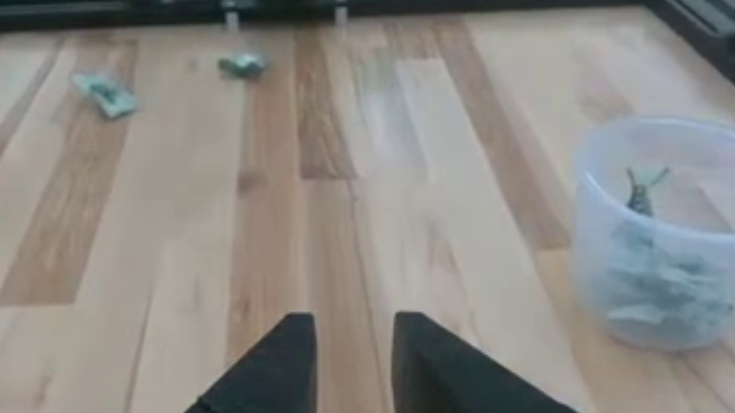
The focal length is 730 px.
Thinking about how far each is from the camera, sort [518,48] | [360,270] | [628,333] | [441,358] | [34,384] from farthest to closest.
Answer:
1. [518,48]
2. [360,270]
3. [628,333]
4. [34,384]
5. [441,358]

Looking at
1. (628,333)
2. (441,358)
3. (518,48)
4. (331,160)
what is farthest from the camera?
(518,48)

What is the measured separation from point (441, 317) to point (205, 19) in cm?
46.3

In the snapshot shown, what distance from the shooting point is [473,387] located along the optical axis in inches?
3.18

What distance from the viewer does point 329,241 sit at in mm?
455

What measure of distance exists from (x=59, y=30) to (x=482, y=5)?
435 millimetres

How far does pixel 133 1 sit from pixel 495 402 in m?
0.741

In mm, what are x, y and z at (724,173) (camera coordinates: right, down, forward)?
(193, -18, 420)

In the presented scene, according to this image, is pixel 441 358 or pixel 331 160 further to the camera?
pixel 331 160

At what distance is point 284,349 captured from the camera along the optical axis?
90mm

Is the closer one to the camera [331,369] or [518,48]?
[331,369]

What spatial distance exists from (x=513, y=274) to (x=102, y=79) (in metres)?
0.397

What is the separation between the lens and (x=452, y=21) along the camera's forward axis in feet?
2.452

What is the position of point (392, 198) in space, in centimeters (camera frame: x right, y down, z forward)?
(1.5, -0.5, 49.4)

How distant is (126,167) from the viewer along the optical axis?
1.684 ft

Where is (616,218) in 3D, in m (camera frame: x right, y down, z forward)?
(0.115, 0.006, 0.355)

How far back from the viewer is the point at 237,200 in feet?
1.589

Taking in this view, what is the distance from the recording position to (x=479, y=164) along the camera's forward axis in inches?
20.91

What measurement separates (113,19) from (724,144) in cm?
57.2

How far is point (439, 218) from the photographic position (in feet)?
1.566

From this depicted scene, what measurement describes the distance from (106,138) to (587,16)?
0.493 m

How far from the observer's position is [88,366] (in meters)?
0.363

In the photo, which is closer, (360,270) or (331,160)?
(360,270)
